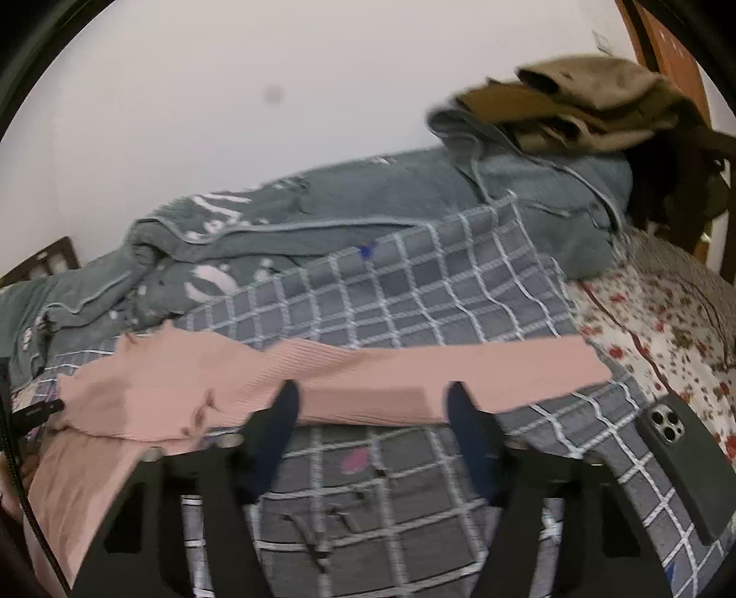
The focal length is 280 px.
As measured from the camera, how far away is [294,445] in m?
0.19

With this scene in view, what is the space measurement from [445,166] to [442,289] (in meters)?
0.23

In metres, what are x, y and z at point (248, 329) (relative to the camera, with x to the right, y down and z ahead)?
(-0.170, 0.021, 0.358)

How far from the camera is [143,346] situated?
0.35 metres

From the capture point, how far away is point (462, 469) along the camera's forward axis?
0.15 metres

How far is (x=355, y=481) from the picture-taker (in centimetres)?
16.1

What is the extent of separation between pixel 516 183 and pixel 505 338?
0.737ft

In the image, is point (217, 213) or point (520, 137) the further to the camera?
point (217, 213)

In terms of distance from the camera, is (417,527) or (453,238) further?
(453,238)

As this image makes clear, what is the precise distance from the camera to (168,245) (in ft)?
1.30

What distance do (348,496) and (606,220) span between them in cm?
47.8

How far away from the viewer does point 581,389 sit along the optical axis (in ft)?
0.61

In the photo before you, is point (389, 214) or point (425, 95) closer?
point (389, 214)

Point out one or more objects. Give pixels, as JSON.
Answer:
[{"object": "floral sheet", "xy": [667, 322]}, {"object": "dark case", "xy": [681, 456]}]

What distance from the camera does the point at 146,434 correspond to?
0.654ft

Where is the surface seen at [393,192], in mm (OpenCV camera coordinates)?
(28, -180, 397)

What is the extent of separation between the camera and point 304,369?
0.24 metres

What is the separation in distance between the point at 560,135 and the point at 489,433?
41.3 centimetres
